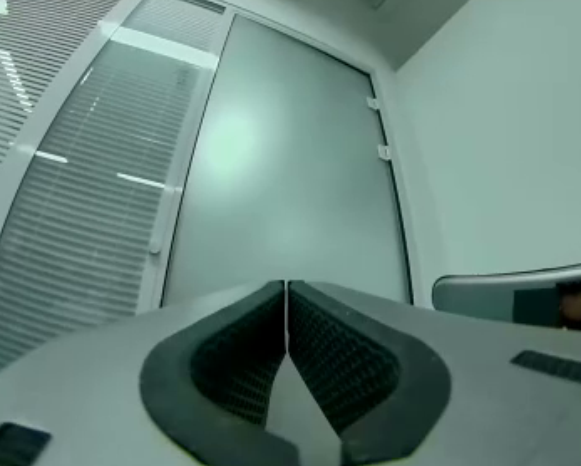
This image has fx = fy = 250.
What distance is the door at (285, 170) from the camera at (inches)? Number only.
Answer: 33.7
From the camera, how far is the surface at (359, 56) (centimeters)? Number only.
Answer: 131.8
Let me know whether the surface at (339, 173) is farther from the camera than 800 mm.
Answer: yes
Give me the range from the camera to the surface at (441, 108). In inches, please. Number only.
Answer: 45.8
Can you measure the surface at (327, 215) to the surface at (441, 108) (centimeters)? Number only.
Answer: 97.0
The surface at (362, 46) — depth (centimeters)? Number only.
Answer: 140.6
